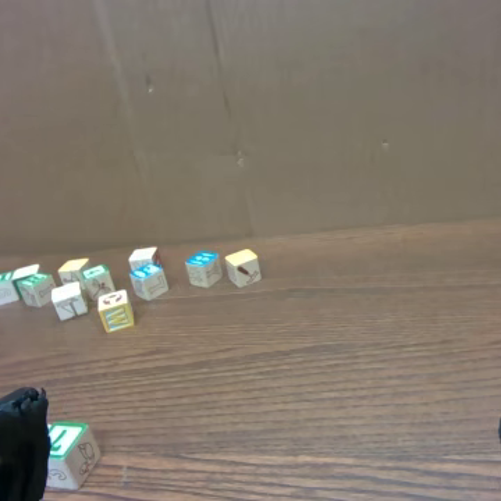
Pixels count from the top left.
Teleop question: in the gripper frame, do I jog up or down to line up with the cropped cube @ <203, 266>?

down

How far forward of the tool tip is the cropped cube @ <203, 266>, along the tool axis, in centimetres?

40.1

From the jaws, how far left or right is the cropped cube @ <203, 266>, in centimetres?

left by 9.8

